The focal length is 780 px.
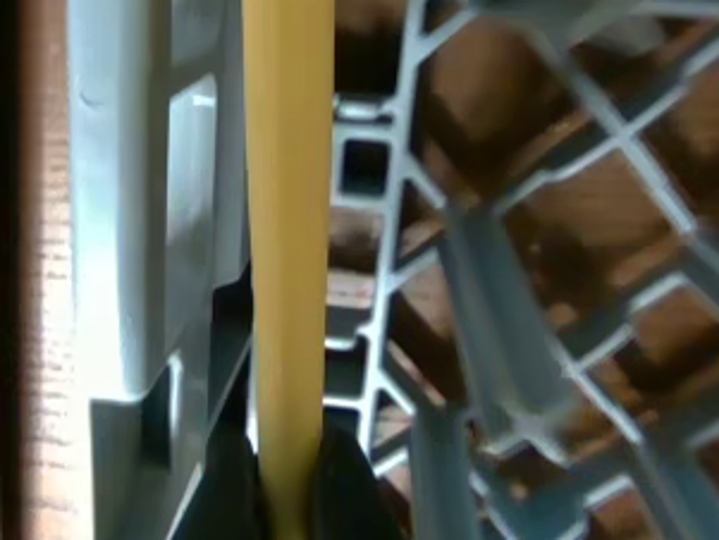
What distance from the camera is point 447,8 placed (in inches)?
6.29

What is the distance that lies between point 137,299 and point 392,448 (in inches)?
4.73

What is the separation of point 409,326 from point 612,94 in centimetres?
7.3

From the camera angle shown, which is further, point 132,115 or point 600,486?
point 600,486

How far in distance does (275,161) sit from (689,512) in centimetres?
14.3

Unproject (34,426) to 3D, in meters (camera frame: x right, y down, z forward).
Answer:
(-0.093, 0.045, 0.215)

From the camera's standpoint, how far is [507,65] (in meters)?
0.18

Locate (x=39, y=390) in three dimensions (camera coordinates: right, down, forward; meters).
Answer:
(-0.090, 0.034, 0.210)

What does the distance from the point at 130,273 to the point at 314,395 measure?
0.088ft

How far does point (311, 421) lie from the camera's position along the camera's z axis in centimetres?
8.2

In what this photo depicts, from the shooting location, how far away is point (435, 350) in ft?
0.67

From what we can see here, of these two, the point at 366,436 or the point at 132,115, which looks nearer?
the point at 132,115

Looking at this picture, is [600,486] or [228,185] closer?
[228,185]

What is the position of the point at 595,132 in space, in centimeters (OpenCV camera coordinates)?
(4.9, -2.9, 16.6)

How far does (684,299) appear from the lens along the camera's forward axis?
0.20 m

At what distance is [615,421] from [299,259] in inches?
5.52

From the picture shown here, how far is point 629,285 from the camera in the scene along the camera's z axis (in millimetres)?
184

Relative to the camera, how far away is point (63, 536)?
0.23 meters

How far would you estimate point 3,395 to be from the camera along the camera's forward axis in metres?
0.21

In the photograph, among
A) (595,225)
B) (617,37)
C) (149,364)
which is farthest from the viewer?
(595,225)

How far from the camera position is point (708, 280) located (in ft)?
0.55

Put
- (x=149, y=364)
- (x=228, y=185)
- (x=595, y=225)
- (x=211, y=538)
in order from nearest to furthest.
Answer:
(x=211, y=538), (x=149, y=364), (x=228, y=185), (x=595, y=225)

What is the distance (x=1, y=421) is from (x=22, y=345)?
0.088 feet
